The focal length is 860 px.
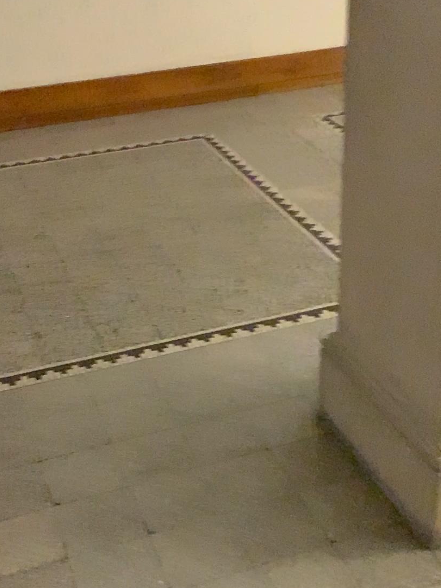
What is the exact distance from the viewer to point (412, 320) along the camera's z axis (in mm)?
1950

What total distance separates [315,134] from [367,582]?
10.5 ft

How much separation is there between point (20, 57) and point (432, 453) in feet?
12.7

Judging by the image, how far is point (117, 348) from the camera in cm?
284

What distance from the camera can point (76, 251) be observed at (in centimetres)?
355

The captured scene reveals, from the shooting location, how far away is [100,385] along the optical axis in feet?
8.69

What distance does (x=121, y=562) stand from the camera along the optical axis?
77.3 inches

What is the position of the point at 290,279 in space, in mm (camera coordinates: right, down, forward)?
(266, -52, 3245)

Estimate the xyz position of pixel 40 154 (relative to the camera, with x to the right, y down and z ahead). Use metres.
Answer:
(-0.96, -0.74, 4.66)

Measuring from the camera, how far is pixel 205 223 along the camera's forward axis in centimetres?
375

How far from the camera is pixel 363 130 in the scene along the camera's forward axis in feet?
6.51

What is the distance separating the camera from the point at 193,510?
2.11 m

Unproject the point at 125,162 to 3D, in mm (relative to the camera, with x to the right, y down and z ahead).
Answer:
(-489, -668, 4473)

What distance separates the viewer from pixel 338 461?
7.46 ft

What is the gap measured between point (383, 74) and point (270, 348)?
3.75 feet
